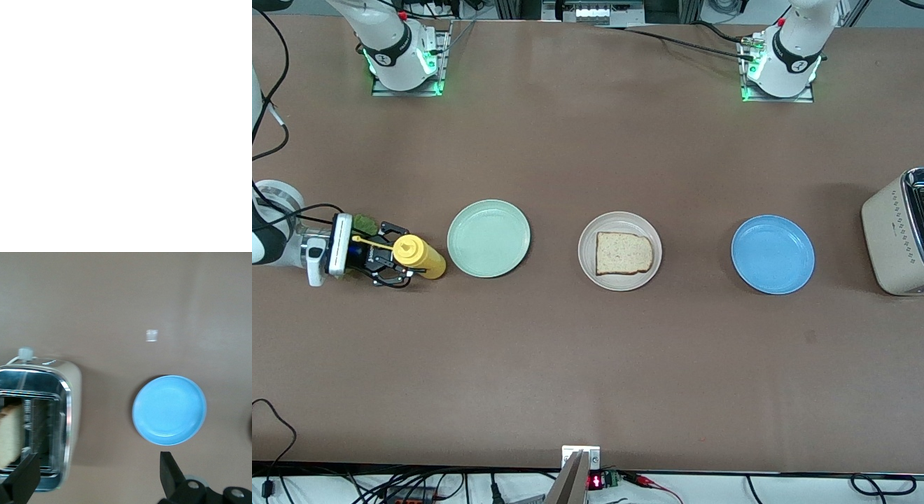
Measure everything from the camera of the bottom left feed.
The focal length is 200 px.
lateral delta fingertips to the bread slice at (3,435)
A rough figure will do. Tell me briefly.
Looks like 174 mm to the left.
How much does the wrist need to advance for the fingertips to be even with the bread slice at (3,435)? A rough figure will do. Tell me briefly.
Close to 169 mm.
